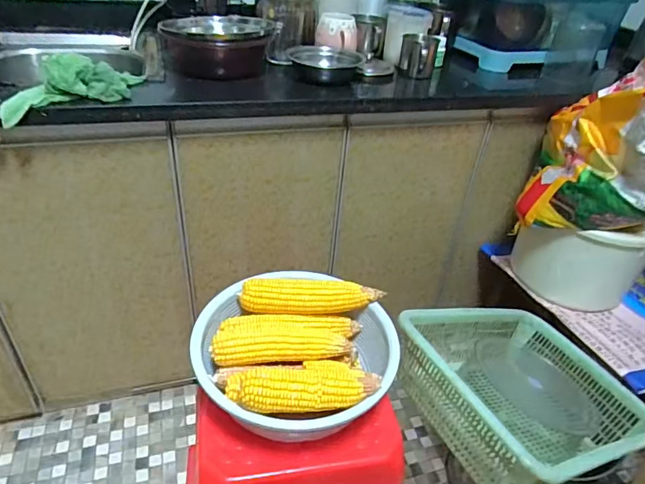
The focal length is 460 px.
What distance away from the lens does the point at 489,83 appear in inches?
45.34

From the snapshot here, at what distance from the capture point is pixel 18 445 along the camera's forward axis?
1.11 m

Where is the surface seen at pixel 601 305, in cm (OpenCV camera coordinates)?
(65.9, 14.9, 109.6)

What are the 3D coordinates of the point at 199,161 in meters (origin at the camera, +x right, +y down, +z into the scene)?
(-0.232, -0.151, 0.876)

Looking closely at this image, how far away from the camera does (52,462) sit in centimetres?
107.4

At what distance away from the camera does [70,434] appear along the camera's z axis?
113.5 cm

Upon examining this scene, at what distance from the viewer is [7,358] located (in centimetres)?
101.6

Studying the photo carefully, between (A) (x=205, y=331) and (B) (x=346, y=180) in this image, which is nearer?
(A) (x=205, y=331)

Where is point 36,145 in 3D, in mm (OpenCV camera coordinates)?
(-478, -162, 775)

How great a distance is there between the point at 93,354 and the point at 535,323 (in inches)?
41.03

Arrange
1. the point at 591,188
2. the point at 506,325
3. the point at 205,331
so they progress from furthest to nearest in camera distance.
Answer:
the point at 506,325, the point at 591,188, the point at 205,331

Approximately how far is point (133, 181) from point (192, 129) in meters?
0.15

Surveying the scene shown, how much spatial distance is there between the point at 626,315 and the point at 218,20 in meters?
1.11

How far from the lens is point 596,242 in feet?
3.32

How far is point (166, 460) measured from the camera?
109.1 centimetres

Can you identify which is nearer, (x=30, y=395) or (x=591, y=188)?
(x=591, y=188)

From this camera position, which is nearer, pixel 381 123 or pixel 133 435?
pixel 381 123

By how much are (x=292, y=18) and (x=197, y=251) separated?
0.54 metres

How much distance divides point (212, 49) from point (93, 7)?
544 millimetres

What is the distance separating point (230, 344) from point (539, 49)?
105.3 centimetres

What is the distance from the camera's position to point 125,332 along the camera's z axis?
3.665ft

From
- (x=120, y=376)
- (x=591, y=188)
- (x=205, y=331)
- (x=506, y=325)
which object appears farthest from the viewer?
(x=120, y=376)

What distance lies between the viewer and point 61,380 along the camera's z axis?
1119 mm
